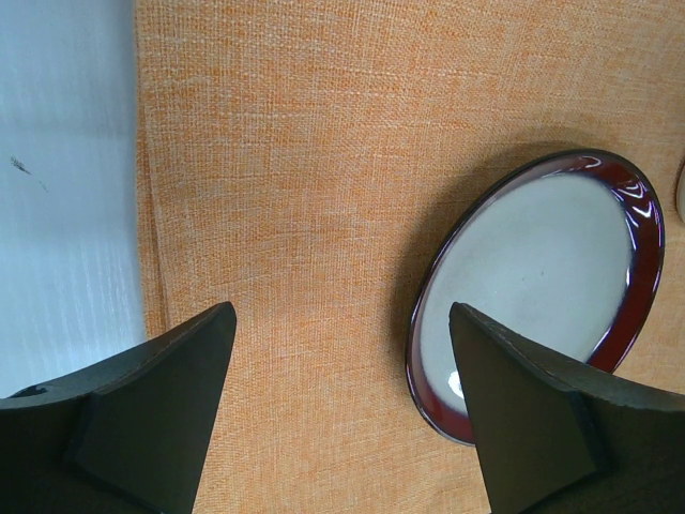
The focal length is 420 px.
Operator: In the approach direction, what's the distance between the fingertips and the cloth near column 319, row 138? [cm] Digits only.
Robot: 8.0
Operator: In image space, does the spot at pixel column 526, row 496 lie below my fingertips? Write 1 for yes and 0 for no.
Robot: 1
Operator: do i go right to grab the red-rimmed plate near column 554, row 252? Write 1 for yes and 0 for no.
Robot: 1
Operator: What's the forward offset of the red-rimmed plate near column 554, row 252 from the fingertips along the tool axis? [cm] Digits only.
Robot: 9.4
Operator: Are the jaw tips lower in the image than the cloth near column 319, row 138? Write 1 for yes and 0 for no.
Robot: 1
